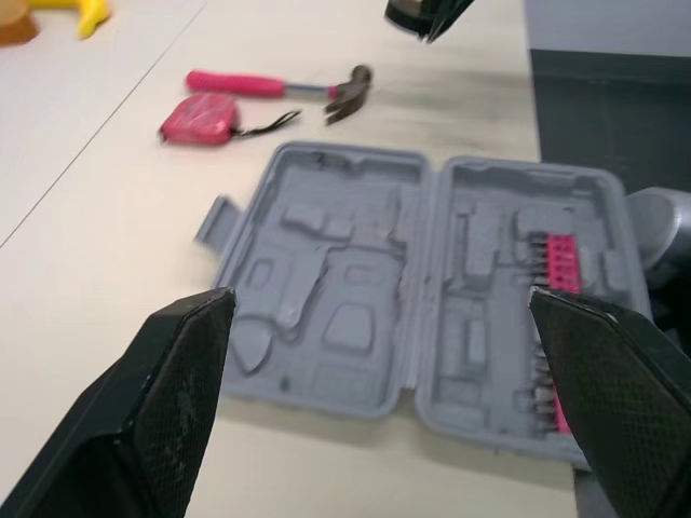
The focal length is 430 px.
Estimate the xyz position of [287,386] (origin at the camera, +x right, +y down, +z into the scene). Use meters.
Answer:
(-0.036, 0.076, 0.252)

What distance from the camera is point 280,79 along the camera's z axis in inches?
17.79

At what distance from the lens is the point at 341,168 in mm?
353

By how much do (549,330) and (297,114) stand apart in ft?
1.192

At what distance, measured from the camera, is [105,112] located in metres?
0.449

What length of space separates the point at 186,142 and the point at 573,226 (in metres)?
0.338

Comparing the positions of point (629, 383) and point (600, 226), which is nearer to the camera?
point (629, 383)

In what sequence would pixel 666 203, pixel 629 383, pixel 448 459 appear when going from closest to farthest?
pixel 629 383 → pixel 448 459 → pixel 666 203

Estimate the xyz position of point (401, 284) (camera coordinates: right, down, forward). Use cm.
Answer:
(3.5, 1.8, 28.3)

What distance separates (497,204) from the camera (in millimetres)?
317

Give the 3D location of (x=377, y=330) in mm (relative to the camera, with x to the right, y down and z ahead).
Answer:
(19, 46, 270)

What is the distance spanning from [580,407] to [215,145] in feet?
1.241

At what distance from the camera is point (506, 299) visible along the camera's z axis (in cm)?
27.4

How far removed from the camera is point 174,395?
0.065 m

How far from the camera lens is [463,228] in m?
0.305

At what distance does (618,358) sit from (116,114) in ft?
1.644

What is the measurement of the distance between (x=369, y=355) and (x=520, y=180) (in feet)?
0.589

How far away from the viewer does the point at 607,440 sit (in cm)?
7.2

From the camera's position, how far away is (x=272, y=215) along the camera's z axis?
32.4cm

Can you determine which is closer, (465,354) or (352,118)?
(465,354)

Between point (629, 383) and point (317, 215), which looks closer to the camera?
point (629, 383)

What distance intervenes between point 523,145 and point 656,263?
161 millimetres

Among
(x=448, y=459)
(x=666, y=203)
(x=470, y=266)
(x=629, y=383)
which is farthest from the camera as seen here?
(x=666, y=203)
